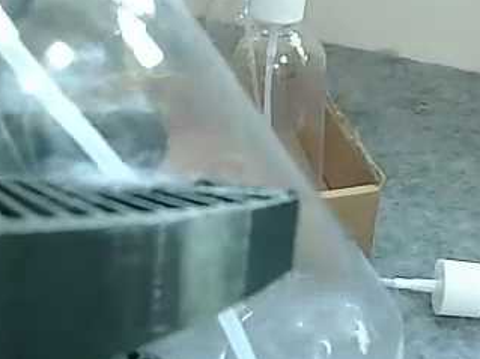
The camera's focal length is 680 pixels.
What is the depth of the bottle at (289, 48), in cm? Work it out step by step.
Real span: about 3.7 cm
Edge pixels: (236, 48), (322, 48)
Apparent span = 322 - 236 = 86 px
Depth = focal length * real span / apparent span = 680 * 3.7 / 86 = 29.3 cm
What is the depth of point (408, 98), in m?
0.427
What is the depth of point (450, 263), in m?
0.269
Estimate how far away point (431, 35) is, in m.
0.455
